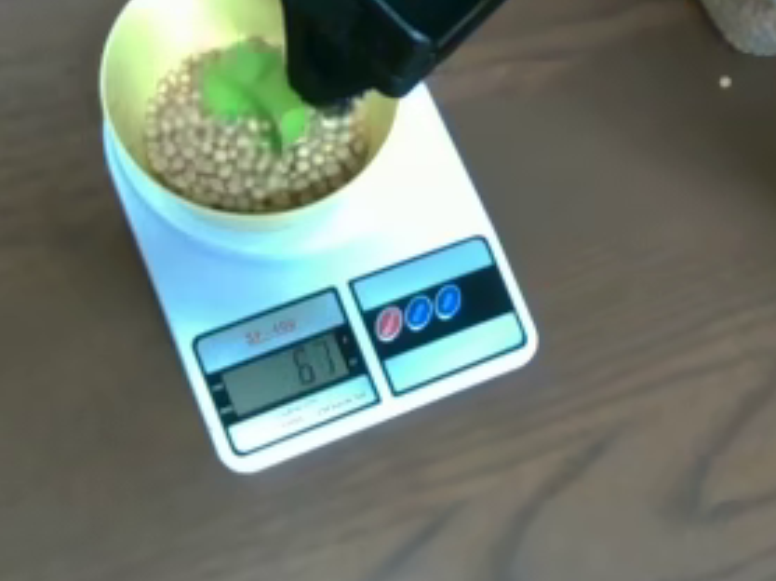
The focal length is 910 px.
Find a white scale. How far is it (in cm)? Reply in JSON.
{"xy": [344, 319], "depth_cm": 39.9}
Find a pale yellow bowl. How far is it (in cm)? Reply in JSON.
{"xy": [199, 9], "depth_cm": 38.2}
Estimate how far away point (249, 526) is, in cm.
39.1
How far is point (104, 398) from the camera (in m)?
0.398
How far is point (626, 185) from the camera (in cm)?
45.3
